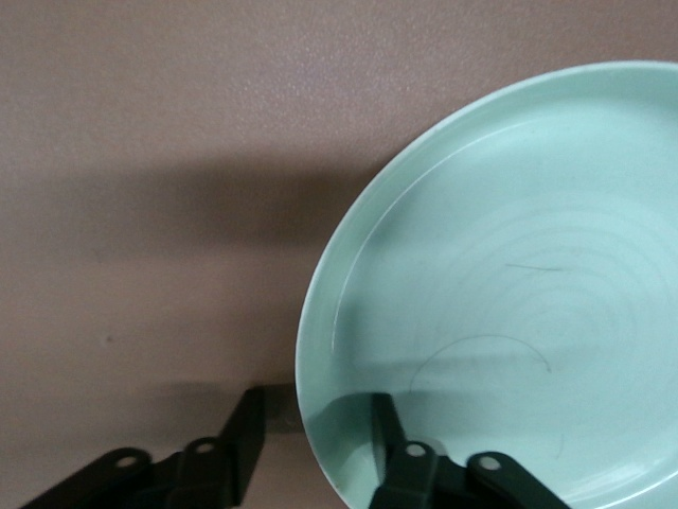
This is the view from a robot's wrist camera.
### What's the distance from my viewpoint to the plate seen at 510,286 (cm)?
14.1 cm.

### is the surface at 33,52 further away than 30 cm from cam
no

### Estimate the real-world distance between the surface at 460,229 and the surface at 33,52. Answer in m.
Approximately 0.137 m.

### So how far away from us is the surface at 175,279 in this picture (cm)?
Maybe 13.7 cm.

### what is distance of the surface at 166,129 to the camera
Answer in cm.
12.2 cm, roughly.

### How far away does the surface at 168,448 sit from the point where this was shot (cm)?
I'd say 15.8 cm.

